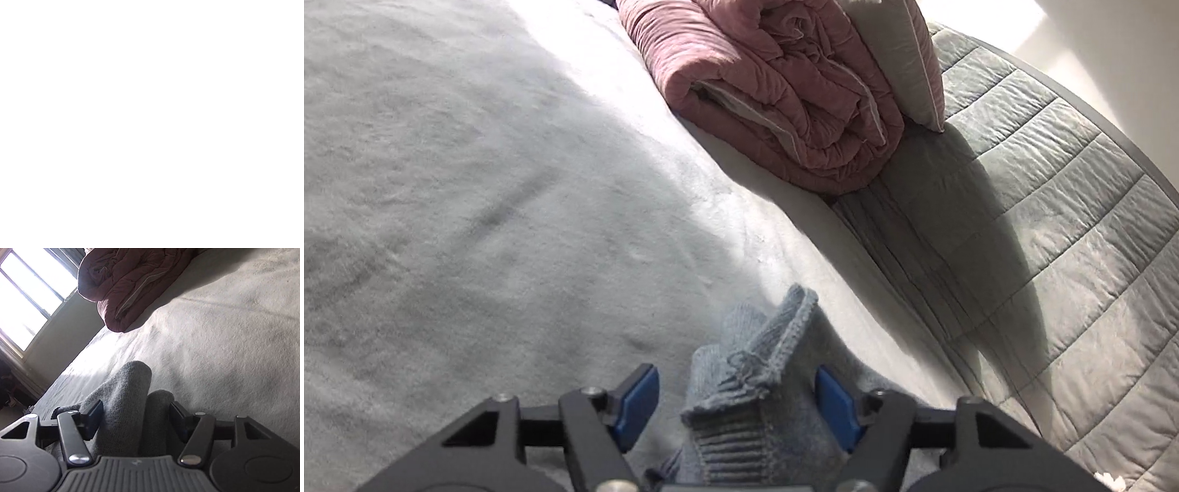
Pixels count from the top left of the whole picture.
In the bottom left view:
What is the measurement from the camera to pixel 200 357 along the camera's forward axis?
21.8 cm

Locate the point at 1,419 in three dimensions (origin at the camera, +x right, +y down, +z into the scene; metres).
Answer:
(-1.929, 0.693, 1.881)

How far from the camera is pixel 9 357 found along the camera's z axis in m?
1.999

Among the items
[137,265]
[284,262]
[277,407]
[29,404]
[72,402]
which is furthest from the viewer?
[29,404]

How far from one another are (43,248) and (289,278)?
2678 millimetres

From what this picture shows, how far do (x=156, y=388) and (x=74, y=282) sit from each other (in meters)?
2.416

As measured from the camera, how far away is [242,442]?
67 mm

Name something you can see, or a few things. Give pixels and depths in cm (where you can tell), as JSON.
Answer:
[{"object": "pink quilt", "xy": [139, 274], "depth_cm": 63.3}, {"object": "bright window", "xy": [24, 290]}]

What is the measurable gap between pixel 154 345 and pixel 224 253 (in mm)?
297

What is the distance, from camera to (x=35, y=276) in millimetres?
1963

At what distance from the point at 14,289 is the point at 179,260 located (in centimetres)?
246.2

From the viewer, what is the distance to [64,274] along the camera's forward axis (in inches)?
81.49

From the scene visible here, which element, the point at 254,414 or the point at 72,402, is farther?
the point at 72,402

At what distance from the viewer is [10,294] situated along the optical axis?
6.419 ft

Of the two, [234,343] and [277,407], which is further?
[234,343]

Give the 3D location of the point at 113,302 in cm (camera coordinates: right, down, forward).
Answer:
(-12.9, -24.2, 64.6)

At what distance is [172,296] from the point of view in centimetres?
49.8

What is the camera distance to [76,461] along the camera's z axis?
0.185 feet
